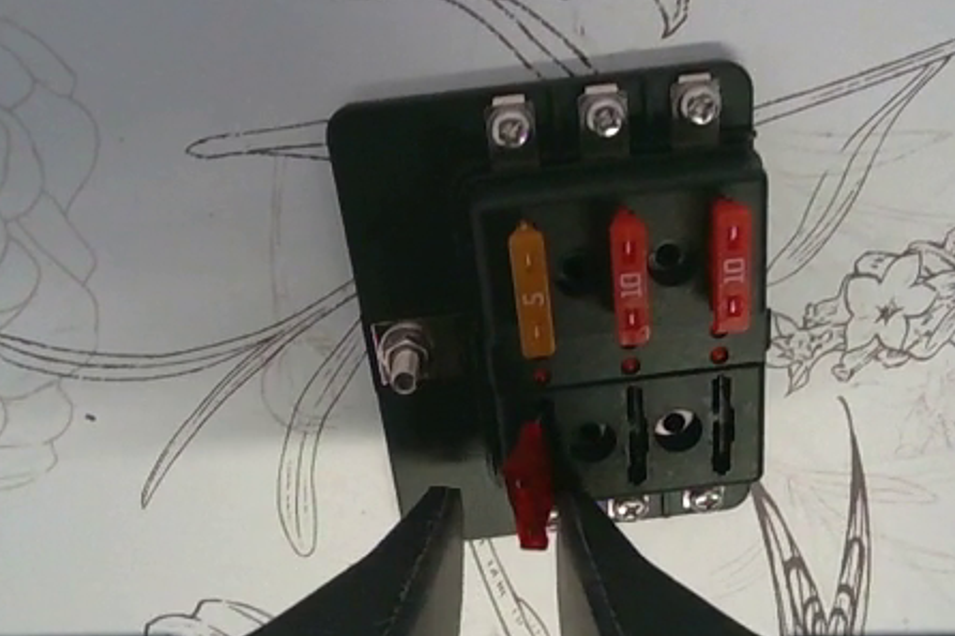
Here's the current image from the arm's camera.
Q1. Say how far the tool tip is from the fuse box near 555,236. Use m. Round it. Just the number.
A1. 0.05

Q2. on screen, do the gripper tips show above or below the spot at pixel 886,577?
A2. above

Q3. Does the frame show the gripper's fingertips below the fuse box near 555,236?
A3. yes

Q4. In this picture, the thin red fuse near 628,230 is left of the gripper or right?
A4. right

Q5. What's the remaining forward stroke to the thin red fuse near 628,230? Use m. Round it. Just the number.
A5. 0.02

